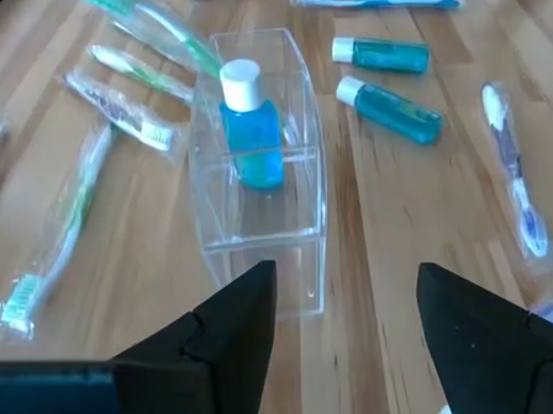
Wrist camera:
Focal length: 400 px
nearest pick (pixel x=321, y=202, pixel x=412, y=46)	Pixel x=321, y=202
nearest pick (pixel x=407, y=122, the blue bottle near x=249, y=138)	The blue bottle near x=249, y=138
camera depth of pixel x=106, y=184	0.32 m
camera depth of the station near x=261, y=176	0.28 m
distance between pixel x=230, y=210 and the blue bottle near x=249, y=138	0.06 m
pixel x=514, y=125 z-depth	0.32 m
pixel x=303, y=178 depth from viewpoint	0.30 m
